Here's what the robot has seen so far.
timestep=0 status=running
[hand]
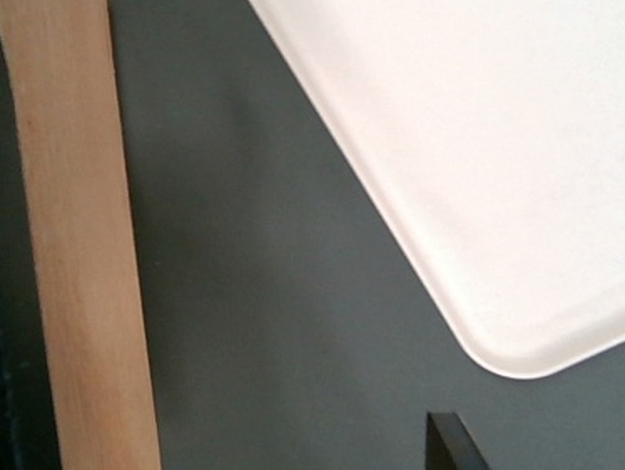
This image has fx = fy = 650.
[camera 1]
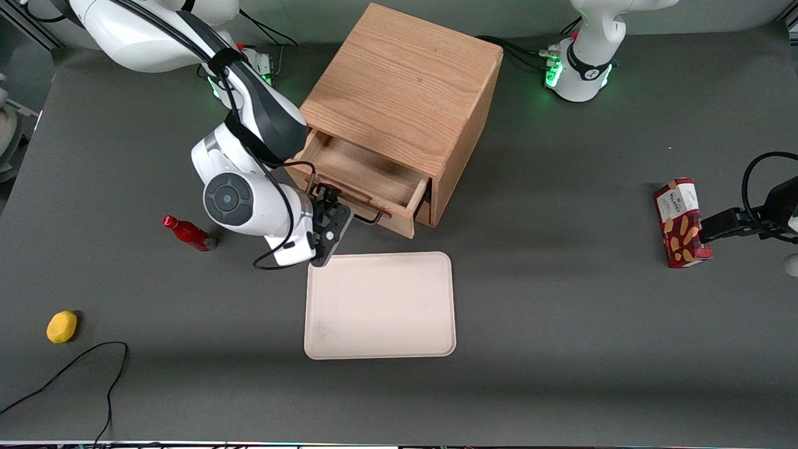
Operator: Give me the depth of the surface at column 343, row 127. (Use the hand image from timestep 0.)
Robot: around 0.369 m
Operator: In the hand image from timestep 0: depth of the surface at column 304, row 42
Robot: around 0.365 m
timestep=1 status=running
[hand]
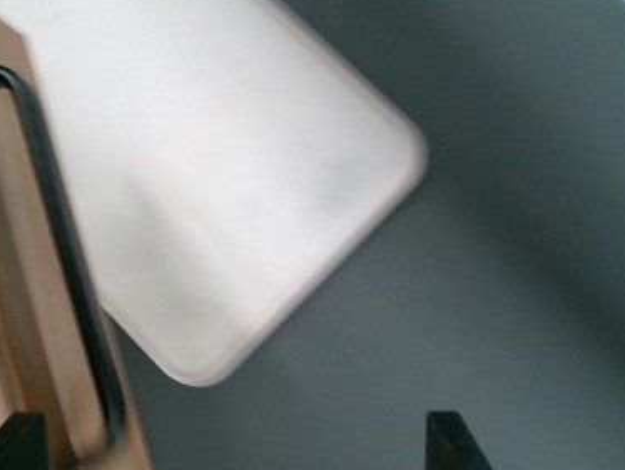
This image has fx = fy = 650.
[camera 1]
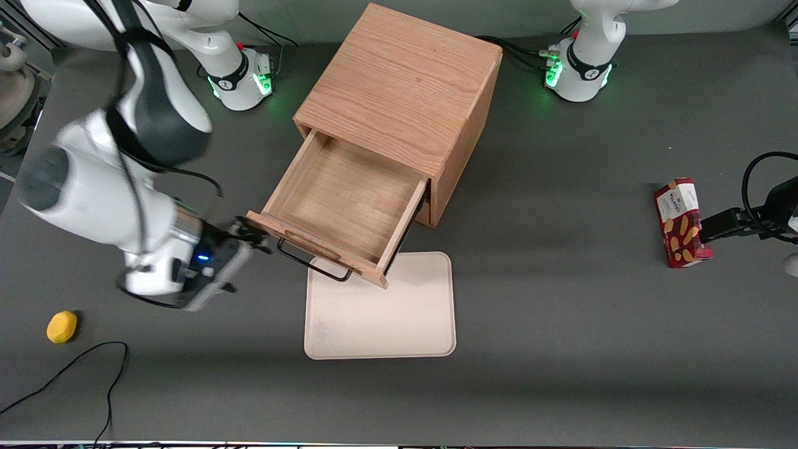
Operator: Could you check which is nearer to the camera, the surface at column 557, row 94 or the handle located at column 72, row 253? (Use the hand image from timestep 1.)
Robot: the handle located at column 72, row 253
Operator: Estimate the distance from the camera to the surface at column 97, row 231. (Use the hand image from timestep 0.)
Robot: around 0.210 m
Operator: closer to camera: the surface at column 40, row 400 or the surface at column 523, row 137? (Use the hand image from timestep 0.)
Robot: the surface at column 40, row 400
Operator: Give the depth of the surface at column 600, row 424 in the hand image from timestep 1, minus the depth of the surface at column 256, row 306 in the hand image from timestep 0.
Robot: 0.106 m
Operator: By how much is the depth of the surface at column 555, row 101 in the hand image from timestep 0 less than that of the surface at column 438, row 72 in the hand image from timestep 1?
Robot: 0.182 m
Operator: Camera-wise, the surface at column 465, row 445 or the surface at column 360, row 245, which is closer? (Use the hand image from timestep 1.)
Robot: the surface at column 465, row 445
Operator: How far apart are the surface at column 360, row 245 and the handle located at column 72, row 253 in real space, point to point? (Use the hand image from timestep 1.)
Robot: around 0.336 m
